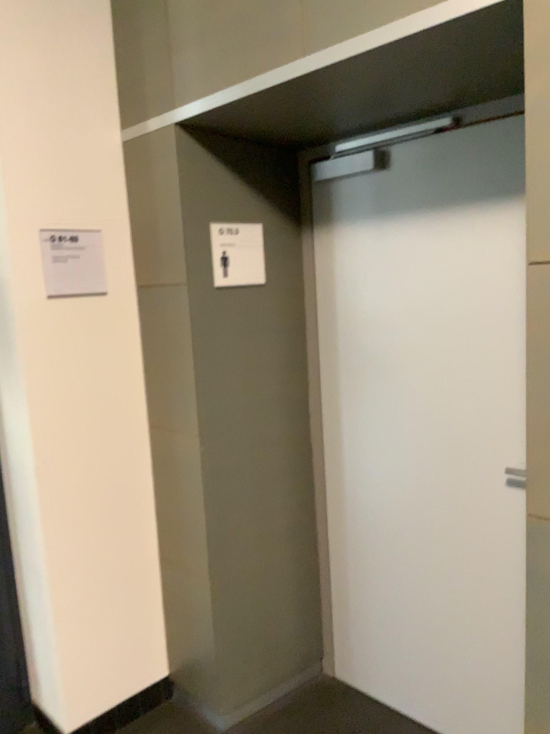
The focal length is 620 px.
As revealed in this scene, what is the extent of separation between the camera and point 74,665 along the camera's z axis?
213cm

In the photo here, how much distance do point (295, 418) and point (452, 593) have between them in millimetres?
799

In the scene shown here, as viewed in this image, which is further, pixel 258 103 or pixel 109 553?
pixel 109 553

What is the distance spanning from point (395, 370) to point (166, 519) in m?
1.02

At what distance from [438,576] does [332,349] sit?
0.86 meters

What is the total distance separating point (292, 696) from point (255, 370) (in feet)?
4.16

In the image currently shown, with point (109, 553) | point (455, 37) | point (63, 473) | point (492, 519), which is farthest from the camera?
point (109, 553)

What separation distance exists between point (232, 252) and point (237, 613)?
1.27m

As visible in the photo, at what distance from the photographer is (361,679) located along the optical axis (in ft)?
7.74

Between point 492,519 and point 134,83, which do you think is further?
point 134,83

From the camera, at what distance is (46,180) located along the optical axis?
6.41ft

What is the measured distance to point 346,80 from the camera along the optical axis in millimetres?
1554

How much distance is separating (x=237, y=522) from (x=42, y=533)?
65 cm

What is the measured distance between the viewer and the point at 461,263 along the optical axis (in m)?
1.83

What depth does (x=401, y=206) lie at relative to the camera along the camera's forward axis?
197 centimetres

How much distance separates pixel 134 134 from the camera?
2.09 meters

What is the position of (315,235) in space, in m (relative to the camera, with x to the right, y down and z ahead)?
(0.15, -0.45, 2.24)

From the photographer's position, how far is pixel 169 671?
2.37 meters

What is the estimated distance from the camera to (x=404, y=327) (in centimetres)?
202

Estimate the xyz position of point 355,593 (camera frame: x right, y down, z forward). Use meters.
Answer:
(0.31, 0.89, 2.34)

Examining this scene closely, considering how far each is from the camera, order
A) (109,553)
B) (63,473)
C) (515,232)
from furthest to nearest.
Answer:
(109,553) > (63,473) > (515,232)

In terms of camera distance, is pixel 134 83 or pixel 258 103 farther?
pixel 134 83

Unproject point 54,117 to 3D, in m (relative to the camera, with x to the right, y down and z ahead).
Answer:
(-0.70, -0.77, 1.95)
